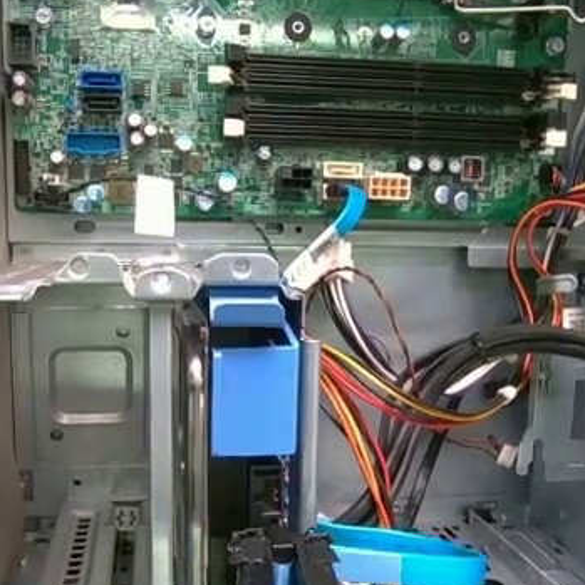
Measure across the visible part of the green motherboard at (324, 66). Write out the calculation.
True size ≈ 23.9 cm
Opposite edges: (9, 66), (562, 66)
Size in the image = 562 - 9 = 553 px
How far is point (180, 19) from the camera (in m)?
0.272
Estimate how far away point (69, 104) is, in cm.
26.9
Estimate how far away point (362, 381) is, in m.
0.250
